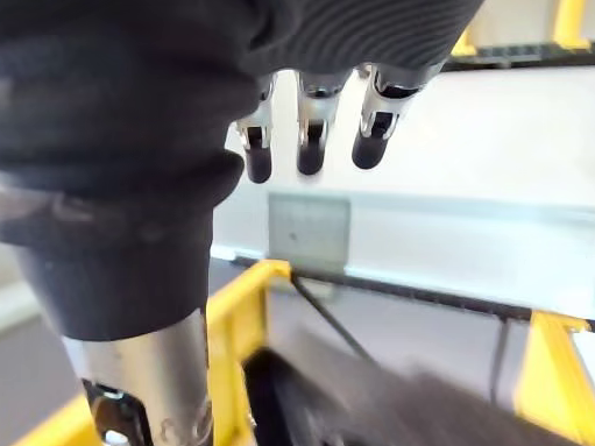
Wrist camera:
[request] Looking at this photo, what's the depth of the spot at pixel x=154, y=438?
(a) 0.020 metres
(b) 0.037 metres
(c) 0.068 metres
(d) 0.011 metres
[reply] c
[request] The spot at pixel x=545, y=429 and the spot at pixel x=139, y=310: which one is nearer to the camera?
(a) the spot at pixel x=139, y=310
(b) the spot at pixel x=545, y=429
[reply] a
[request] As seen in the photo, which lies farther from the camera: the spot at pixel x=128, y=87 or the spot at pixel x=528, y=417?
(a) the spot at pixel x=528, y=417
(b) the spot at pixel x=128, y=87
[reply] a
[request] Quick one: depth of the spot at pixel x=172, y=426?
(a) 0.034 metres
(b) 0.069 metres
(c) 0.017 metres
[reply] b
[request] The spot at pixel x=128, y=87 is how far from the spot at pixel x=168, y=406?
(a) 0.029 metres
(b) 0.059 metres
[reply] b
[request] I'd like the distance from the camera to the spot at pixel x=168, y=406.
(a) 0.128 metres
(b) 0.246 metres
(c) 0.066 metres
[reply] c
